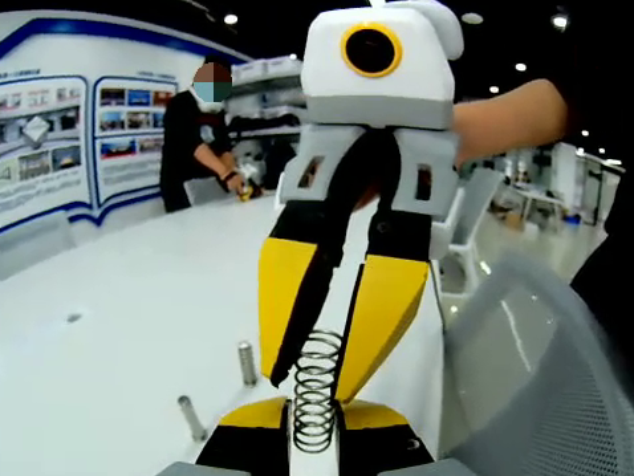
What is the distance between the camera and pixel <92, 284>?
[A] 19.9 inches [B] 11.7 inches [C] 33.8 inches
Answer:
A
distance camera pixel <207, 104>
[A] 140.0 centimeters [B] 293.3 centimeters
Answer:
A
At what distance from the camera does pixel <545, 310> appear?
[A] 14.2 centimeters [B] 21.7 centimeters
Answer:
B
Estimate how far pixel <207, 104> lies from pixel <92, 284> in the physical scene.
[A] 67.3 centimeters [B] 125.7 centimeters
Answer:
B
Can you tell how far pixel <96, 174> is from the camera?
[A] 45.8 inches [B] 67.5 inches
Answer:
B
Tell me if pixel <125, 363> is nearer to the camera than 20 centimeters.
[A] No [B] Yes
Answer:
A
